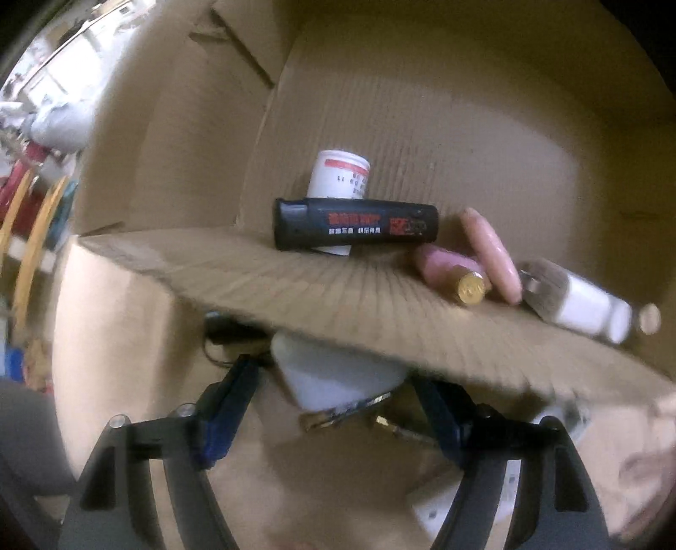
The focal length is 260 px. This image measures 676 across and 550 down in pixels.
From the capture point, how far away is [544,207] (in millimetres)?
105

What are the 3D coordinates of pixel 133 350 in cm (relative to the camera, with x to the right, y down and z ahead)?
(-11.4, 3.5, 11.1)

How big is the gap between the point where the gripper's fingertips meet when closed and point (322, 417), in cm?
3.5

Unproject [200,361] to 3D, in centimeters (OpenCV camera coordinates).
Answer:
(-6.5, 3.6, 11.0)

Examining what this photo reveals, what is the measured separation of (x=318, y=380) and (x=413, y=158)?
0.359ft

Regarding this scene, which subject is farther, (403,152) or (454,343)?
(403,152)

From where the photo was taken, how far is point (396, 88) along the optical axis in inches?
4.25

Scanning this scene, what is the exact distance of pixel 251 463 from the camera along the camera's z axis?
98 mm

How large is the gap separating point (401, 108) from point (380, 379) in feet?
0.425

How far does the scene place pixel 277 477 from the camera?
3.76 inches

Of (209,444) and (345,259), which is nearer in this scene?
(209,444)

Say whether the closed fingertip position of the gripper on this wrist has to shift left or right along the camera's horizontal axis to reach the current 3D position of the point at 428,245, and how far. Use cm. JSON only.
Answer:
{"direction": "right", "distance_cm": 4.0}

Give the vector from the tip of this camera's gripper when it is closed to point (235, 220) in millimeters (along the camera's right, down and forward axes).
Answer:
(-54, -72, 1)

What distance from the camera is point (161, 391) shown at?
106 millimetres

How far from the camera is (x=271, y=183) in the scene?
125 millimetres

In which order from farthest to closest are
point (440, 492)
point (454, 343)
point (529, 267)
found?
point (529, 267), point (440, 492), point (454, 343)

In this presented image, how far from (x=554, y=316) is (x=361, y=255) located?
9.6cm

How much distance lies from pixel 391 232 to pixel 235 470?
0.130 m

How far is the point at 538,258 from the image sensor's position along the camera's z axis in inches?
4.28

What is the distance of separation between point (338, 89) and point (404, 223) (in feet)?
0.289

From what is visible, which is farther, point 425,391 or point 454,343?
point 425,391

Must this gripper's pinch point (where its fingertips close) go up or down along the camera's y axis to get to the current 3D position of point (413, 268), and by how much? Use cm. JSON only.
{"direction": "up", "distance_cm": 4.4}

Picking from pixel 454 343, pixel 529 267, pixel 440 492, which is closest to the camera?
pixel 454 343

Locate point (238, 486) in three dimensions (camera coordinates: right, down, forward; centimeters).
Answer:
(-4.8, 9.7, 9.4)

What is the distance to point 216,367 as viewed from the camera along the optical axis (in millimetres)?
109

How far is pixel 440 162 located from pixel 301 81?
9.2 centimetres

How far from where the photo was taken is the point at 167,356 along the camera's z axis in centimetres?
11.1
